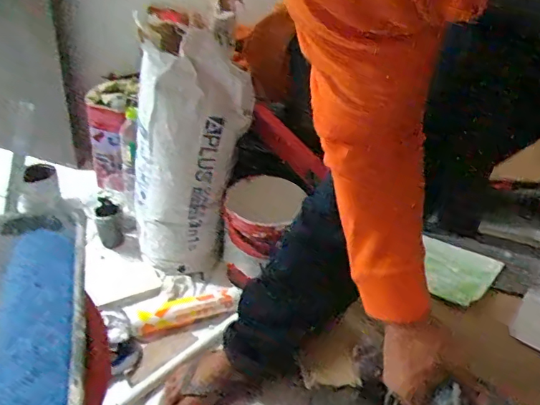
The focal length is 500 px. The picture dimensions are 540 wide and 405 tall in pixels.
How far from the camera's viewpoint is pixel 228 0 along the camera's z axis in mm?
862

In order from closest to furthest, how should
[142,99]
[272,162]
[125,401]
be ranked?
[125,401], [142,99], [272,162]

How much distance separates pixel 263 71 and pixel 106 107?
385 mm

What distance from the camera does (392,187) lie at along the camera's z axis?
1.662 ft

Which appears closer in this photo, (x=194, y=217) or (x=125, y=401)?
(x=125, y=401)

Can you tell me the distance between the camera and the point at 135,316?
0.93 metres

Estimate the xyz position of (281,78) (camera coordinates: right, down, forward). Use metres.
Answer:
(0.023, -0.240, 0.970)

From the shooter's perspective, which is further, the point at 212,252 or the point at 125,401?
the point at 212,252

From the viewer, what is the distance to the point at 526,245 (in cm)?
84.7

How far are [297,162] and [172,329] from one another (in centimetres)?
40.4

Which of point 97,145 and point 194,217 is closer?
point 194,217

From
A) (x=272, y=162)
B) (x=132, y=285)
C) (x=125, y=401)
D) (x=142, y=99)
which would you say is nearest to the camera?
(x=125, y=401)

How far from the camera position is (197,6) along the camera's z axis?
0.83m

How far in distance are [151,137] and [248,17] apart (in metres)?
0.28

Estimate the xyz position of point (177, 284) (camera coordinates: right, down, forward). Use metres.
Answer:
(-0.190, 0.168, 1.031)

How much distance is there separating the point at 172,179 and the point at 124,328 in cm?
28.1

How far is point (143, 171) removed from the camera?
0.96 m

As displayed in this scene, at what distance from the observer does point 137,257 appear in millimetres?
1115

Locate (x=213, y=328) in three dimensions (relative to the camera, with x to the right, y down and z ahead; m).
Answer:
(-0.104, 0.233, 0.932)

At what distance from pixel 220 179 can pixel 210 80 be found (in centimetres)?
18.2

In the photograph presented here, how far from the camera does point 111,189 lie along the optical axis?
3.705ft

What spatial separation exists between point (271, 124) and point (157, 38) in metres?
0.26

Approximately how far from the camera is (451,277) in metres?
0.83
